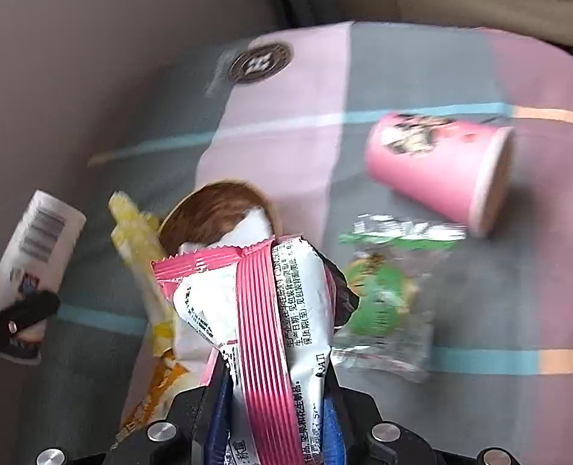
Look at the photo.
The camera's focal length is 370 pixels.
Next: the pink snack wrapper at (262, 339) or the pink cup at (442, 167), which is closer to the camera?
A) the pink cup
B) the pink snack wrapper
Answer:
B
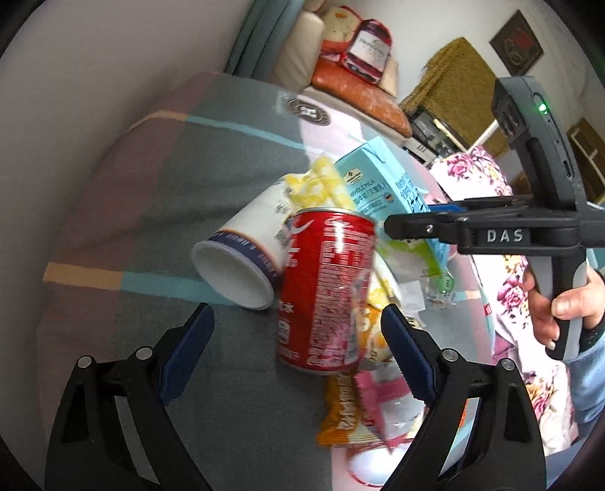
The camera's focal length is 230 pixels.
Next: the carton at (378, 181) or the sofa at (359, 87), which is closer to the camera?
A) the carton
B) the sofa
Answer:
A
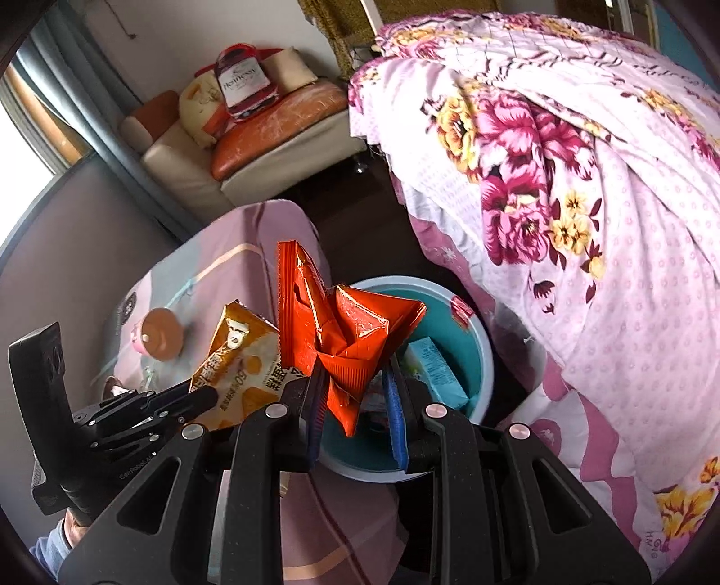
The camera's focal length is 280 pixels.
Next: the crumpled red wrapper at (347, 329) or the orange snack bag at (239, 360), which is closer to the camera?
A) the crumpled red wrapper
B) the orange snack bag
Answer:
A
